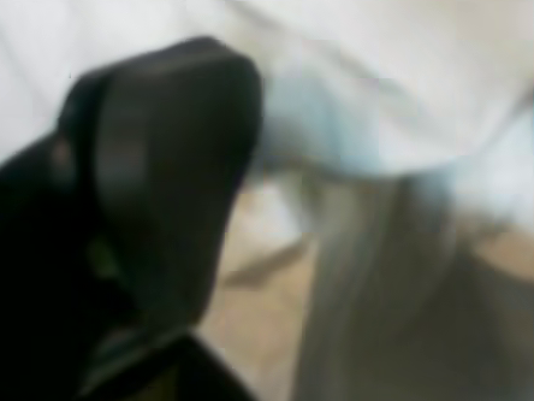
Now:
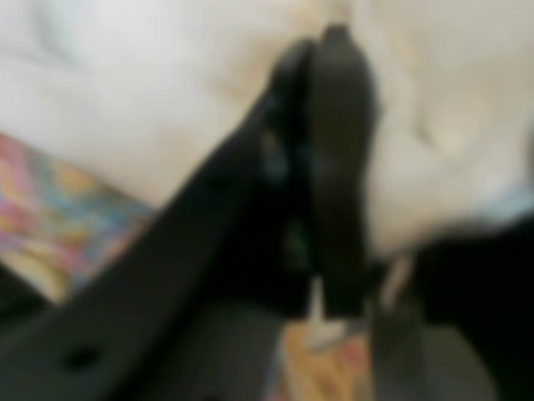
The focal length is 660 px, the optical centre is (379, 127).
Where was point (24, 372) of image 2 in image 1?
on the gripper
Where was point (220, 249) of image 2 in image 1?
on the gripper
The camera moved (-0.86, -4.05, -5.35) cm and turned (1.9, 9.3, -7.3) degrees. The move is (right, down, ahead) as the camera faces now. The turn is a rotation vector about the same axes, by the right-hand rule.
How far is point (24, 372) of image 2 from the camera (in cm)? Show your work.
In image 1: it moves with the camera, so can't triangulate
Depth by eye: about 5.6 cm
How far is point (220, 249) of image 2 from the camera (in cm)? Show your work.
In image 1: it moves with the camera, so can't triangulate
Depth by eye: about 7.6 cm
